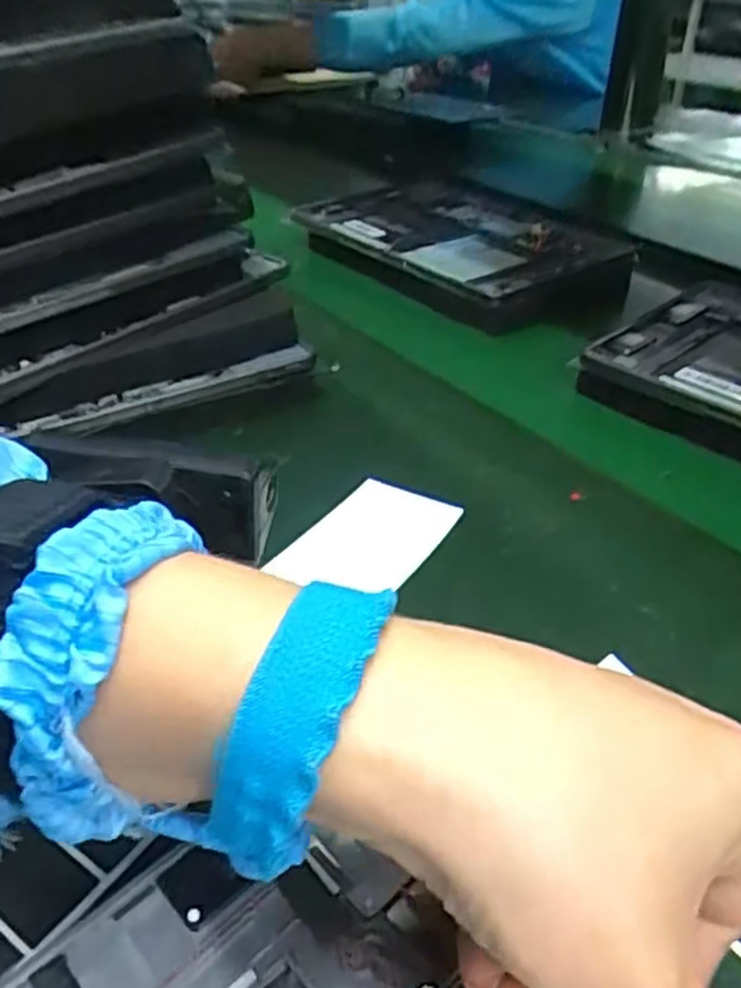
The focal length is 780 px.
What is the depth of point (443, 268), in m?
0.672
